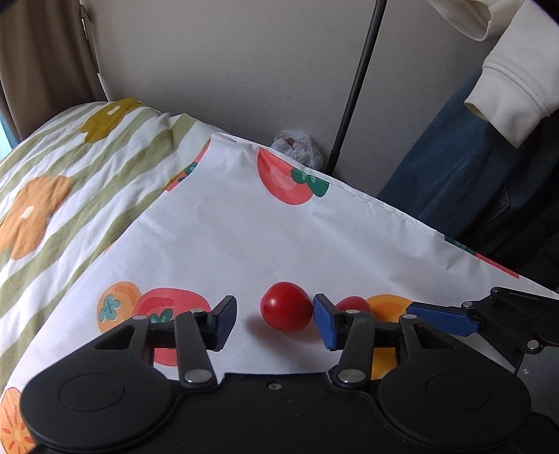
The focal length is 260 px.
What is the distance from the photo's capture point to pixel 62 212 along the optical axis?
0.429 m

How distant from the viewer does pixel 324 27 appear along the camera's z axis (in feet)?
1.400

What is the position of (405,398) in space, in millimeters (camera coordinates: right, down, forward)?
(31, 38, 49)

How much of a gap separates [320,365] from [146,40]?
100.9 cm

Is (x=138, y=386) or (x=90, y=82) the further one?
(x=90, y=82)

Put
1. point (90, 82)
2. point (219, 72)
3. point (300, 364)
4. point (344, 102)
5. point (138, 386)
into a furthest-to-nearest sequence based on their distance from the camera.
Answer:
point (90, 82), point (219, 72), point (344, 102), point (300, 364), point (138, 386)

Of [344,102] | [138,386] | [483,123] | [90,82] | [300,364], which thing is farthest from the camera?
[90,82]

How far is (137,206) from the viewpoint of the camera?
1.401ft

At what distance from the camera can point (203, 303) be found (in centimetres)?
17.0

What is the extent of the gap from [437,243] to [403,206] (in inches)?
10.51

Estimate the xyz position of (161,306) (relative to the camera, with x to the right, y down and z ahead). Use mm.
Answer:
(-79, 44, 166)

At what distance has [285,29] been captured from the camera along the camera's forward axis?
1.530ft

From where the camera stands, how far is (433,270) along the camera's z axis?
15.3 centimetres

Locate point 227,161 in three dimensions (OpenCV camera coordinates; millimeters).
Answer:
(-44, -76, 236)

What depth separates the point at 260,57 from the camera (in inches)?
21.76

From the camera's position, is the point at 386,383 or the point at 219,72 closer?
the point at 386,383

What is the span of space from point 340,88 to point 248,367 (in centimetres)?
62.0

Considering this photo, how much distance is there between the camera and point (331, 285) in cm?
18.4

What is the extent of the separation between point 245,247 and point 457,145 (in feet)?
0.919

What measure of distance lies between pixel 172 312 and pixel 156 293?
20mm

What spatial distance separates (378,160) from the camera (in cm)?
64.4

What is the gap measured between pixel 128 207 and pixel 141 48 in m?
0.693

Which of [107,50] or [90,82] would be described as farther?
[90,82]
